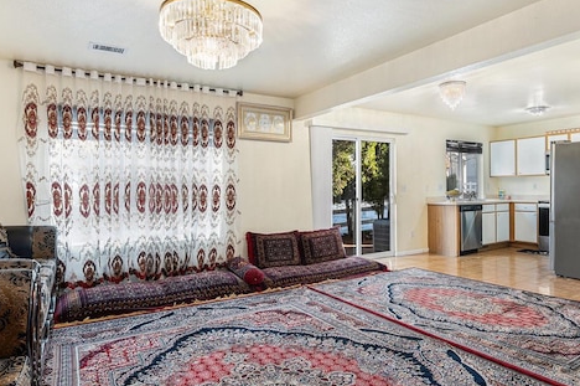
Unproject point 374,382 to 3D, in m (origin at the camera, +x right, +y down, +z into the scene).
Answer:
(0.50, 1.10, 2.35)

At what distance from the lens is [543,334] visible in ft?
9.89

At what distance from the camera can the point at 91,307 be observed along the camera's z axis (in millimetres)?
3675

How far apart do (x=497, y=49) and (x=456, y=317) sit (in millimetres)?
2235

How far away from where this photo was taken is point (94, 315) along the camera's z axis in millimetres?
3666

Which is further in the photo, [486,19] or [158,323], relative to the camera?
[158,323]

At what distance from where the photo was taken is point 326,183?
585 centimetres

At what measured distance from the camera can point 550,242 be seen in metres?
5.23

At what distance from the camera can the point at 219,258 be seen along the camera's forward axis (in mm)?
5069

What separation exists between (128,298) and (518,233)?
6.98 metres

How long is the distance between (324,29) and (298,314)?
2455 millimetres

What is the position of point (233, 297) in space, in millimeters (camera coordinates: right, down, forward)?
(-588, 1090, 4259)

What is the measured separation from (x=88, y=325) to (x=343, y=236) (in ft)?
12.6

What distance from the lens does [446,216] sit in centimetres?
683

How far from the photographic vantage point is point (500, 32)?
2859mm

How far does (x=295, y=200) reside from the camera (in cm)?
568

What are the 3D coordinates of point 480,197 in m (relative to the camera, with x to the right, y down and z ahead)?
(3.93, 0.10, 8.04)

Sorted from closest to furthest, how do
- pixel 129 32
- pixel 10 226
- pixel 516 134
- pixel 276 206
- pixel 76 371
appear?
pixel 76 371, pixel 129 32, pixel 10 226, pixel 276 206, pixel 516 134

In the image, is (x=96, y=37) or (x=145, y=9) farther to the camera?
(x=96, y=37)

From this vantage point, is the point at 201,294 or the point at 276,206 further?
the point at 276,206

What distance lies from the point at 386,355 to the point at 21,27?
3706 millimetres

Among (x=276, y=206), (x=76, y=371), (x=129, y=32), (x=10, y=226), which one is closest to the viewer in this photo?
(x=76, y=371)

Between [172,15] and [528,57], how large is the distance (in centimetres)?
341
